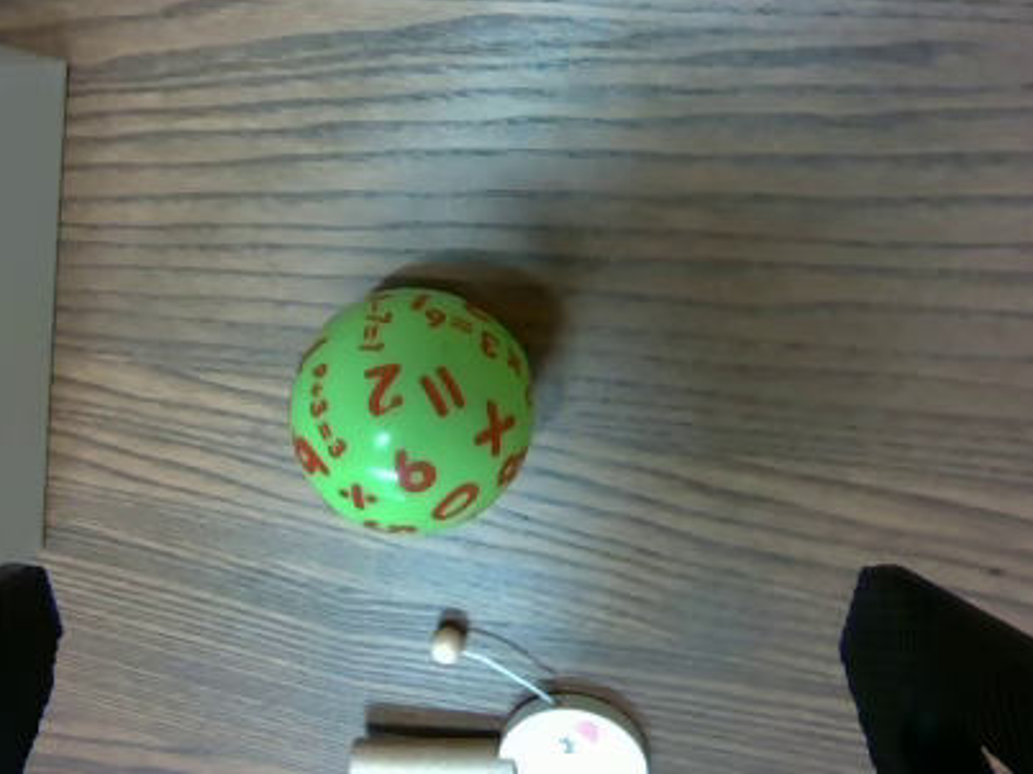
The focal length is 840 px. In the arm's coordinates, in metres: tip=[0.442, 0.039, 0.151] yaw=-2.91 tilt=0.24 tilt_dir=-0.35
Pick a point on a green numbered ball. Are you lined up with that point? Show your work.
Green numbered ball: pixel (413, 372)
Going straight down, the gripper lands at: (549, 274)
Gap right in the picture ≈ -0.026 m
Gap up in the picture ≈ -0.011 m
Picture right, in the arm's axes = (cos(yaw), sin(yaw)) = (cos(-2.91), sin(-2.91)) = (-0.973, -0.230)
Picture up, in the arm's axes = (-sin(yaw), cos(yaw)) = (0.230, -0.973)
Move = gap right × picture right + gap up × picture up = -0.026 × (-0.973, -0.230) + (-0.011) × (0.230, -0.973) = (0.023, 0.017) m
Goal = tip + move = (0.442, 0.039) + (0.023, 0.017) = (0.465, 0.056) m
Distance to move = √(0.023² + 0.017²) = 0.029 m
Lined up (within 0.02 m)? 0.029 ≥ 0.02, so no
